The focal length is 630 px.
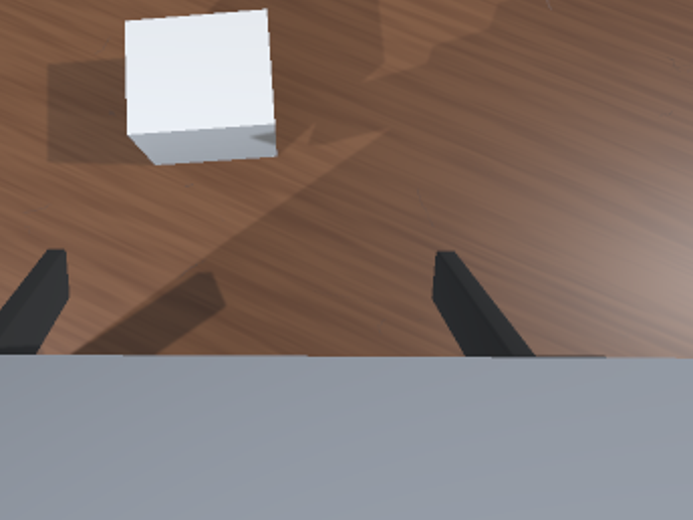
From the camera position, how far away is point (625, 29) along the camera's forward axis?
25.0 centimetres

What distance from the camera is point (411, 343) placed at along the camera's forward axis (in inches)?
9.22

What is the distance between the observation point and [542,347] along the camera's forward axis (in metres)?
0.239

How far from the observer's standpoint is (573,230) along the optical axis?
0.796 ft

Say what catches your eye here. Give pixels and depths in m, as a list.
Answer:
- block [200, 87]: 0.190 m

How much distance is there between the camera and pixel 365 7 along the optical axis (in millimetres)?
242

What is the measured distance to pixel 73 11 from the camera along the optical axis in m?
0.230

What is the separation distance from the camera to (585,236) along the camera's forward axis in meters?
0.243
